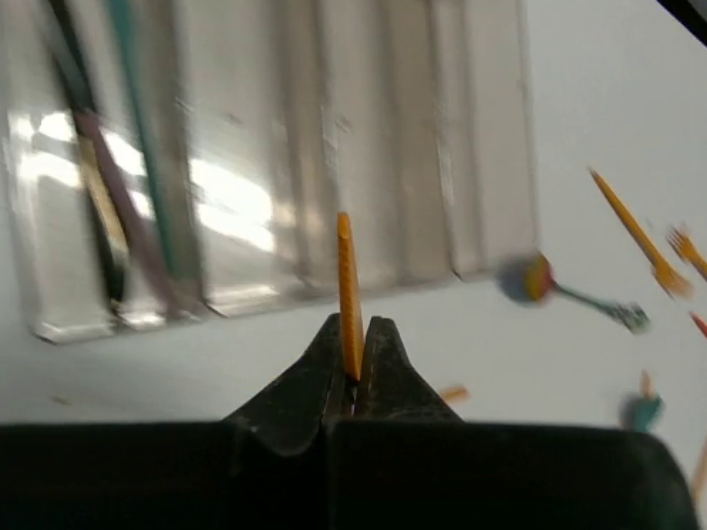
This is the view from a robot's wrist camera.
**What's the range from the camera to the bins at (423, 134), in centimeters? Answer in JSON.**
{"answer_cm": 42.0}

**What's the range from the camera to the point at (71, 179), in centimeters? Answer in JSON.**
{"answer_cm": 31.7}

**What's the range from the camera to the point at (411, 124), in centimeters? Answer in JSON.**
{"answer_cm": 41.5}

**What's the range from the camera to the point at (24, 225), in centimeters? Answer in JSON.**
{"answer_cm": 30.8}

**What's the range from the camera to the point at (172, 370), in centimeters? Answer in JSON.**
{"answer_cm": 34.4}

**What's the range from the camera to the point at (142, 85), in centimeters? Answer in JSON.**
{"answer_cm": 33.2}

